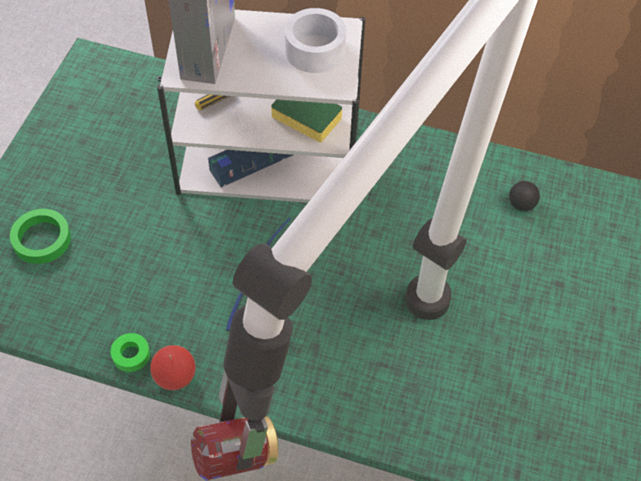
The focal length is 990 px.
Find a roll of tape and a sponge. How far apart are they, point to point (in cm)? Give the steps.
Roll of tape: at (34, 220), depth ~ 181.6 cm
Sponge: at (308, 116), depth ~ 173.8 cm
Gap across the image ~ 53.1 cm
Depth gap = 181.6 - 173.8 = 7.8 cm
Distance = sqrt(gap across the image**2 + depth gap**2) = sqrt(53.1**2 + 7.8**2) = 53.7 cm
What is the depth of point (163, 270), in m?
1.78
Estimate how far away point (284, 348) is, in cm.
113.5
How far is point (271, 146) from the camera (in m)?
1.74
